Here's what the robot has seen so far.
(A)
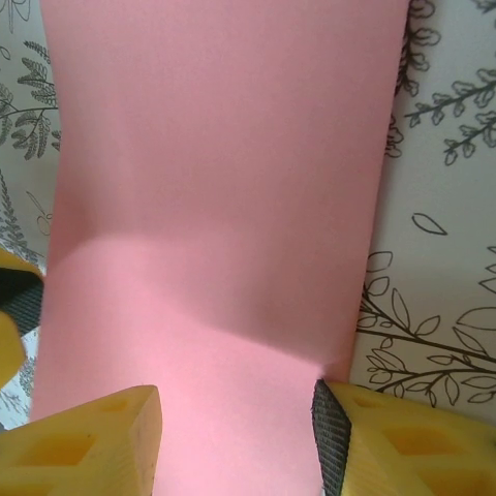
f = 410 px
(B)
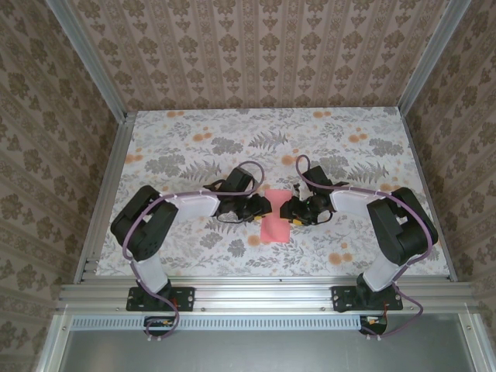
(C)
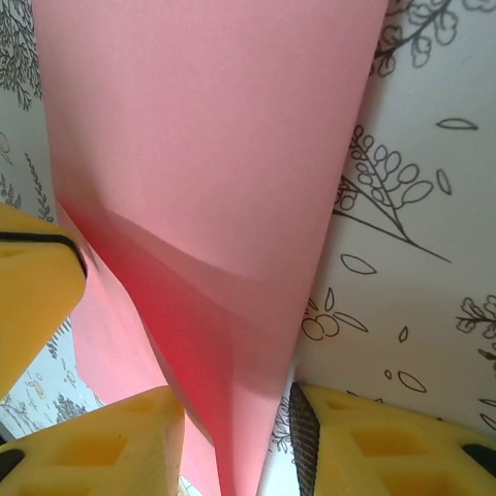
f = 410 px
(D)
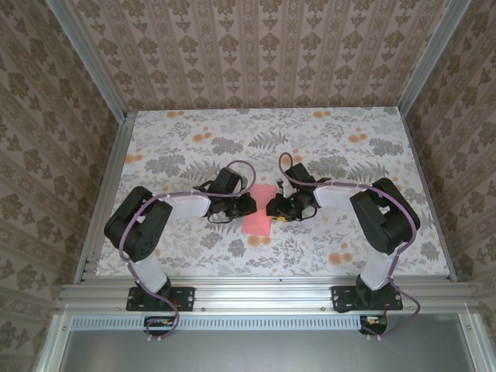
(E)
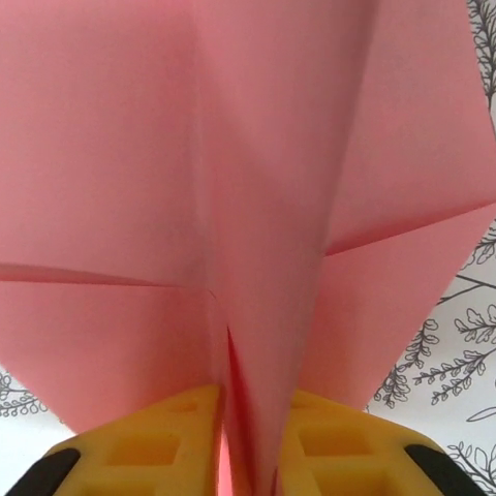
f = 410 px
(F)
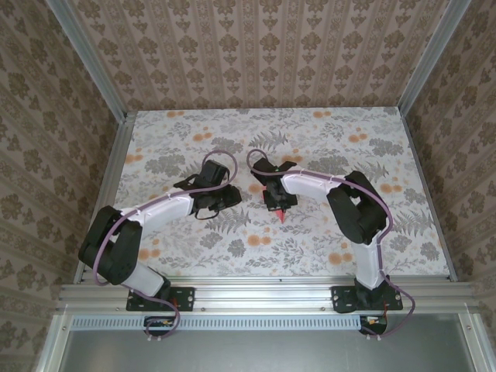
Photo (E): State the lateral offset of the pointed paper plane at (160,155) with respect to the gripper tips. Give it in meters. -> 0.015 m left.
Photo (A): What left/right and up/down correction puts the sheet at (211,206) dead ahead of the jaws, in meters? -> Needs 0.007 m left and 0.042 m up to point at the sheet at (211,206).
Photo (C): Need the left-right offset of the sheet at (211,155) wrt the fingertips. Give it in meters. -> Best guess: 0.006 m left.
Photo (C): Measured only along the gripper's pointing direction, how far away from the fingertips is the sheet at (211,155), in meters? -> It's 0.012 m.
